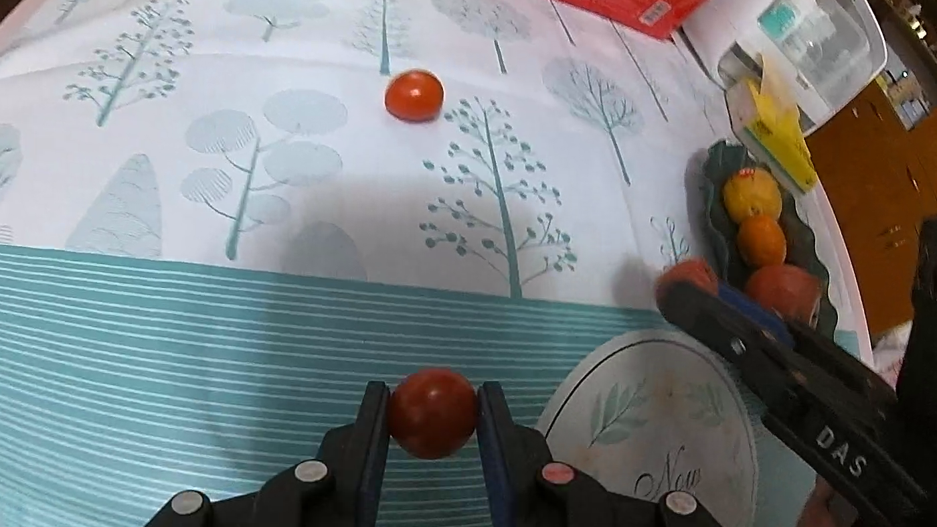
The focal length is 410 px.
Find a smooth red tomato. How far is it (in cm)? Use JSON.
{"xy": [434, 404], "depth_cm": 10.7}
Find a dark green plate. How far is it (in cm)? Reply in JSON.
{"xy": [728, 159], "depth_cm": 27.9}
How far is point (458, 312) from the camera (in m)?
0.179
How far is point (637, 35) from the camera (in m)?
0.366
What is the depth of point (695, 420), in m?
0.197
